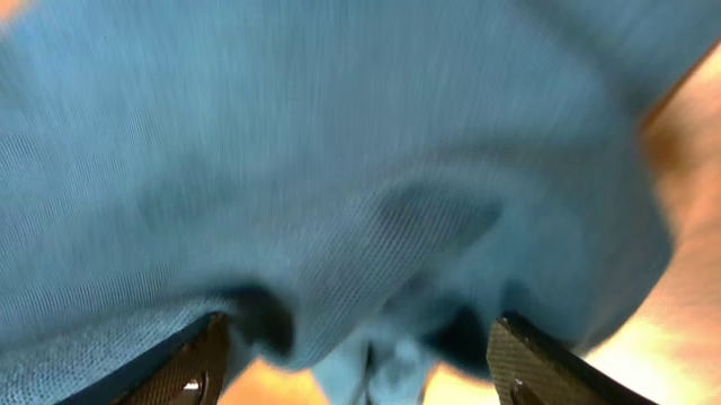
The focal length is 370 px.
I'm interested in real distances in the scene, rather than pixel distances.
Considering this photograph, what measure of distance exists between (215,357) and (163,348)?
1.9cm

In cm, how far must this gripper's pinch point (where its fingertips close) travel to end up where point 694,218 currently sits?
10.7

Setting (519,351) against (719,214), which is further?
(719,214)

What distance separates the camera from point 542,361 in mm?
69

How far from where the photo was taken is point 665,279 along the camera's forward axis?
4.62 inches

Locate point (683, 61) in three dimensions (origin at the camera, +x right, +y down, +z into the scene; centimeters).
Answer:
(9.2, -3.9, 10.2)

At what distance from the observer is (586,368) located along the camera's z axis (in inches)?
2.51

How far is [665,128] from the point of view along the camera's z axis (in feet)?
0.358

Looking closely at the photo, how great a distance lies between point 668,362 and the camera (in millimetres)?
122

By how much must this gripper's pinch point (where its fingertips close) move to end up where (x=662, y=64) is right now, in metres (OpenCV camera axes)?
(0.088, -0.074, 0.009)

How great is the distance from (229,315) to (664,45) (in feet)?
0.464

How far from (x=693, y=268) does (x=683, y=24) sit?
72 mm

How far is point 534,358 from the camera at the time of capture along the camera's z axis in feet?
0.234

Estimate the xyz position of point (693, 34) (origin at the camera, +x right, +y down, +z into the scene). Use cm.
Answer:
(9.2, -4.6, 10.0)

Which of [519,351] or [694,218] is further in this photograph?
[694,218]

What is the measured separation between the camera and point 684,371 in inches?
4.71

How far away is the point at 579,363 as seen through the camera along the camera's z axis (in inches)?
2.57

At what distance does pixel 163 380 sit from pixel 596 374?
0.249ft

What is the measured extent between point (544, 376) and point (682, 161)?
8.7 centimetres

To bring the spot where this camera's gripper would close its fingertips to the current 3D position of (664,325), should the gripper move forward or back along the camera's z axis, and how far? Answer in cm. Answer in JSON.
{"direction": "forward", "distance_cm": 2.6}

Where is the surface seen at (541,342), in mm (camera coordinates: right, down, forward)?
(37, 29, 74)

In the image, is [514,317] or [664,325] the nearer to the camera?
[514,317]

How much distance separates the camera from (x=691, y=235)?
0.111m

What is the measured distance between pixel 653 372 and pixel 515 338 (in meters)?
0.087
